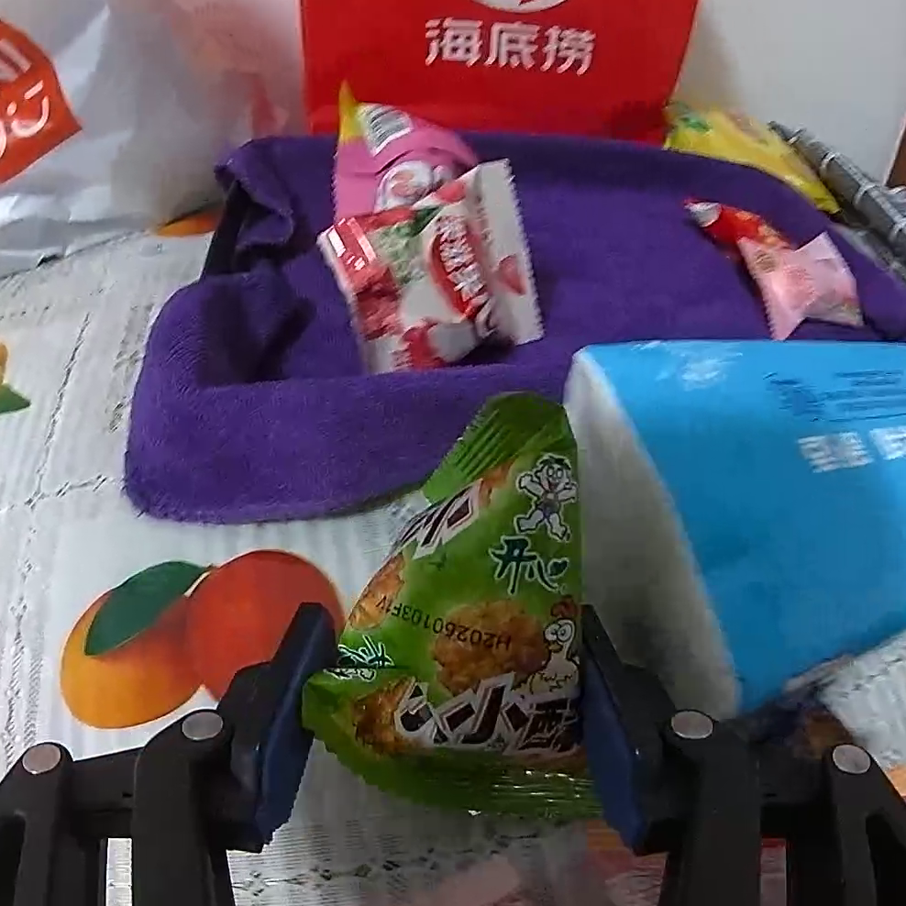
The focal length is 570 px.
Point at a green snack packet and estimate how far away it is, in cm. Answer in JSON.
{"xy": [470, 624], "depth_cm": 9.0}
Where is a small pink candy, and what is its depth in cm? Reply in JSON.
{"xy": [810, 288], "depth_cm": 21.9}
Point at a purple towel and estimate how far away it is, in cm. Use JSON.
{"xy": [291, 423], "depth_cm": 13.5}
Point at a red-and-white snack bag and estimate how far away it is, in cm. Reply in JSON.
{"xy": [438, 279], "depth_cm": 16.1}
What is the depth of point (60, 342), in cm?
20.1
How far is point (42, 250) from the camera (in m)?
0.243
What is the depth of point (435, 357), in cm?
17.0
